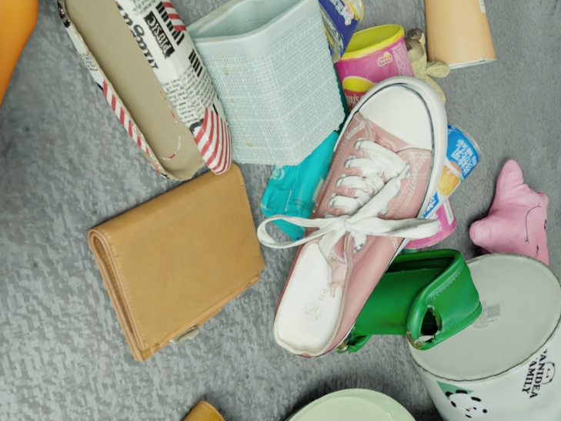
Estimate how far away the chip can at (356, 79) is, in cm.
68.5
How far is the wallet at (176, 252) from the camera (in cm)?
52.5
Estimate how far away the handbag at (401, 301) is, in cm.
68.5
